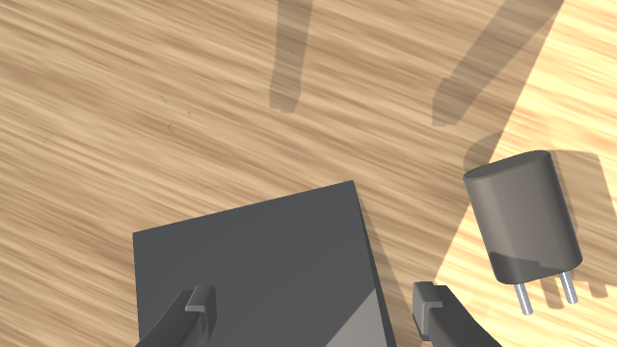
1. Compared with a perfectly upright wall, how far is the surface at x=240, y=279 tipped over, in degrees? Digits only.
64
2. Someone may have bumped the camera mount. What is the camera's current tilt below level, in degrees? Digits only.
76
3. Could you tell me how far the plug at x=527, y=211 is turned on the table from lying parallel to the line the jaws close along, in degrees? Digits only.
71
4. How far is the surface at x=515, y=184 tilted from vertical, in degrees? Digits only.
90
